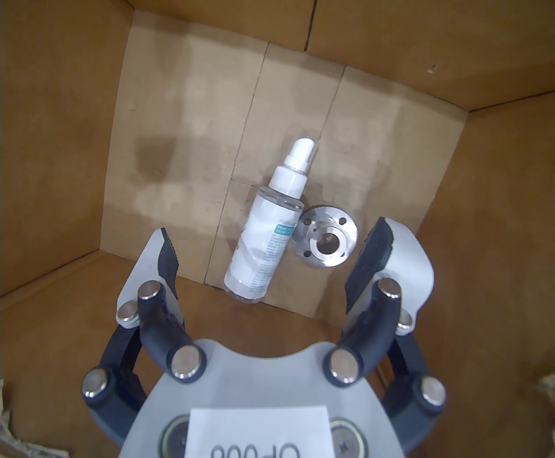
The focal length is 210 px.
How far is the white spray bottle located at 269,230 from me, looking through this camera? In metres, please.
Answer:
Approximately 0.15 metres.
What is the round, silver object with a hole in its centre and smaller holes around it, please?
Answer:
It is a metal flange.
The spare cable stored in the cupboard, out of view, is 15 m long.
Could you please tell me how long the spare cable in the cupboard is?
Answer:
The spare cable is 15 m long.
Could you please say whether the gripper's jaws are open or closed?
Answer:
Open
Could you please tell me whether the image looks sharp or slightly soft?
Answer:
Slightly soft
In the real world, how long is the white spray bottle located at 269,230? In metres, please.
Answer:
Approximately 0.13 metres.
